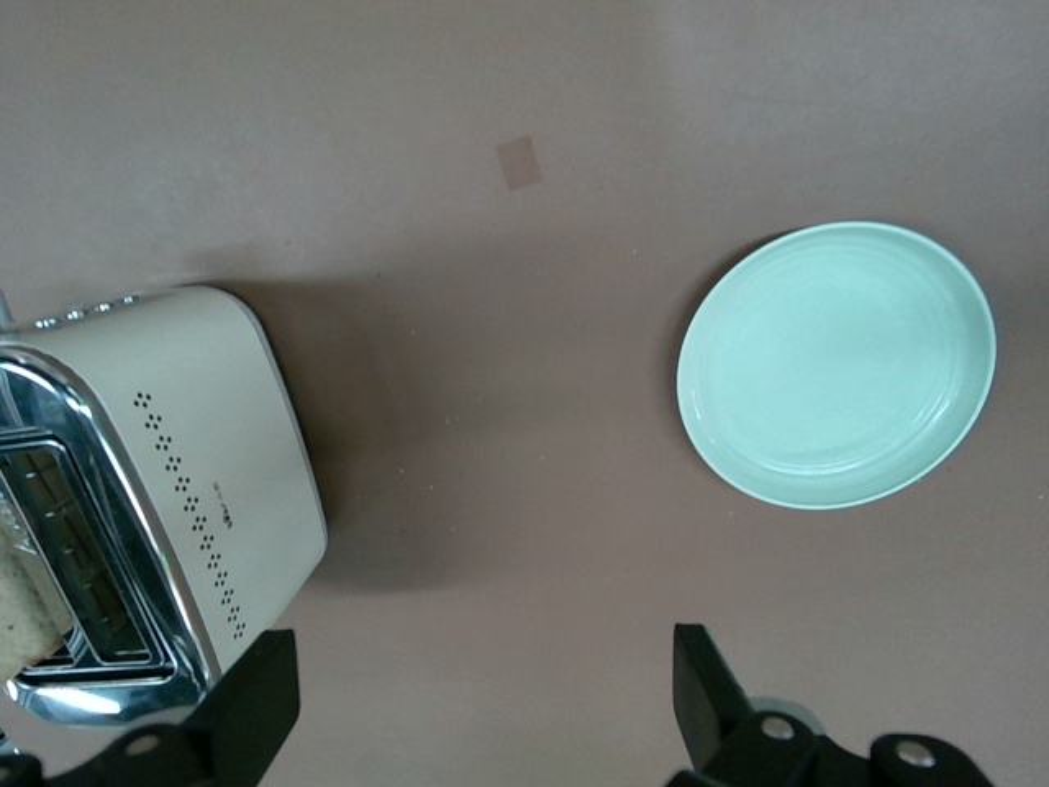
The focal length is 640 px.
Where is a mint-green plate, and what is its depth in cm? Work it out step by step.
Position in the image: (836, 368)
Edge pixels: (679, 365), (994, 365)
Size in pixels = 994 - 679 = 315 px
Physical size ≈ 19.8 cm
Depth = focal length · physical size / size in pixels = 640 · 19.8 / 315 = 40.2 cm
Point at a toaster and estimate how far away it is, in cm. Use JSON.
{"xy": [158, 491], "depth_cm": 34.5}
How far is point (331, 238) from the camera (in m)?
0.449
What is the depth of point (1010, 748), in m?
0.534
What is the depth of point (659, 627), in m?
0.535
